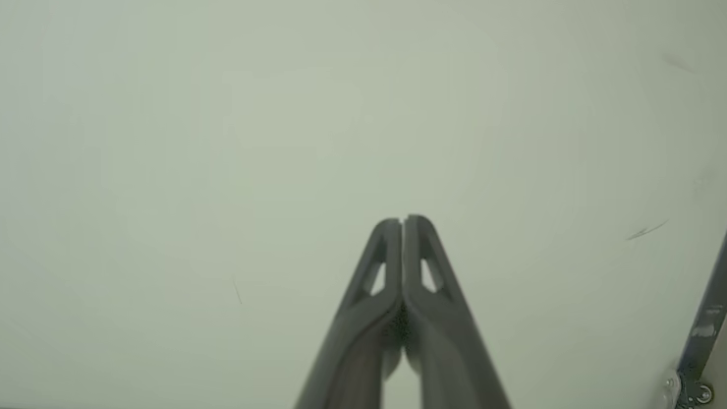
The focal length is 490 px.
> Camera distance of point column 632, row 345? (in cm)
91 cm
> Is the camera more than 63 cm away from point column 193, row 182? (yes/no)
yes
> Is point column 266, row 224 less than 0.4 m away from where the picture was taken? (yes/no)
no
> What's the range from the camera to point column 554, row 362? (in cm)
95 cm
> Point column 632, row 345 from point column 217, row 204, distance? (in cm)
82 cm
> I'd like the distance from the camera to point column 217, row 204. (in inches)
32 in
